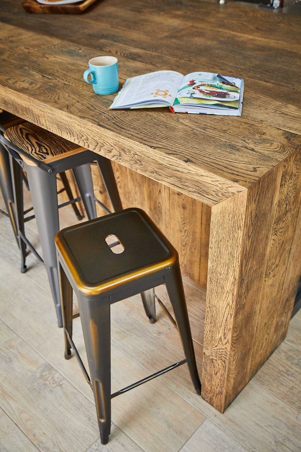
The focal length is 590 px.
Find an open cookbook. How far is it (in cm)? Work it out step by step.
Pixel: (182, 93)
Edge pixels: (119, 91), (242, 94)
Size in the image = sqrt((242 - 119)^2 + (94 - 91)^2) = 123 px
Real size ≈ 34.9 cm
Depth = focal length * real size / size in the image = 590 * 34.9 / 123 = 167.4 cm
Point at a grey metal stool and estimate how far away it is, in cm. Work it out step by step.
Pixel: (117, 286)
Edge pixels: (108, 440), (117, 214)
Size in the image = sqrt((117 - 108)^2 + (440 - 214)^2) = 226 px
Real size ≈ 61.1 cm
Depth = focal length * real size / size in the image = 590 * 61.1 / 226 = 159.5 cm
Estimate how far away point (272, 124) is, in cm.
156.3
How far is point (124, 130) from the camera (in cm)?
157.3
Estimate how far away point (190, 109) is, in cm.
162.7
